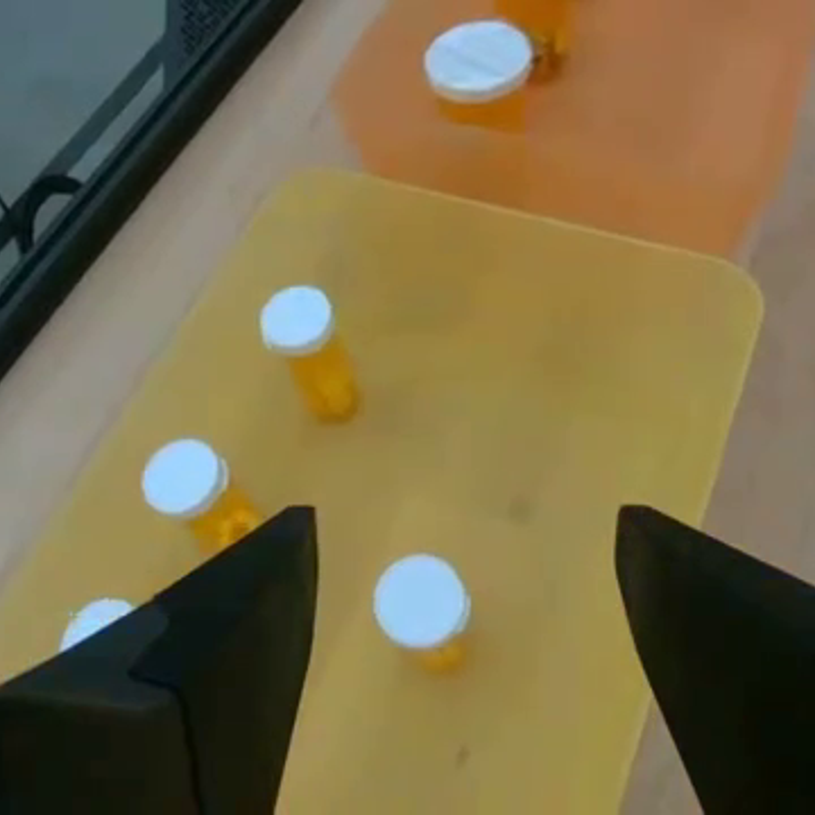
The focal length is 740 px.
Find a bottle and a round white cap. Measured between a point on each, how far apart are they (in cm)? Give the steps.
Bottle: at (299, 338), depth ≈ 25.6 cm
Round white cap: at (481, 55), depth ≈ 30.8 cm
Gap across the image ≈ 14.3 cm
Depth gap = 30.8 − 25.6 = 5.2 cm
Straight-line distance = √(gap across the image² + depth gap²) = √(14.3² + 5.2²) = 15.2 cm
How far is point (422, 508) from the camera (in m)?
0.286
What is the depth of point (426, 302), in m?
0.332
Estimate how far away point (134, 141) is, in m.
0.388
